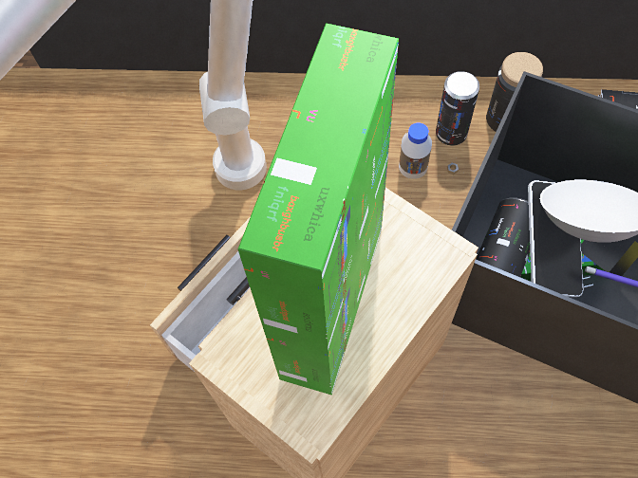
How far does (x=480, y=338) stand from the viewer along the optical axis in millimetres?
1073

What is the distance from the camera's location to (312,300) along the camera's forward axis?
0.502m

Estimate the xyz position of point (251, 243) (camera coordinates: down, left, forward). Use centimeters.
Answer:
(0.3, 4.3, 46.1)

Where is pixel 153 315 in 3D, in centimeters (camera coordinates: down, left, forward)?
(11.5, 25.0, 110.7)

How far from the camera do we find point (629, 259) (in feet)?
3.348

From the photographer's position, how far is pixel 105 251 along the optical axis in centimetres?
115.6

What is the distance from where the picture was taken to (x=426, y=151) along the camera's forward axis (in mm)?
1131

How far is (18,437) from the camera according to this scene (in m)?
1.033

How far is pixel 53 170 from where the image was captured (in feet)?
4.025

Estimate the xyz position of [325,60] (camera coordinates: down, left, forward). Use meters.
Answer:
(-0.128, -0.004, 0.523)

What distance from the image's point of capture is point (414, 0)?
1.451 meters

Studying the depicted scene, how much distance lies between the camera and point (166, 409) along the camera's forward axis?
3.423ft

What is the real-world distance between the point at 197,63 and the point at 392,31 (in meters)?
0.447

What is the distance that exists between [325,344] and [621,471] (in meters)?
0.610

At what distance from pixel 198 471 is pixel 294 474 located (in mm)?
147

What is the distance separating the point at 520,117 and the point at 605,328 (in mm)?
358
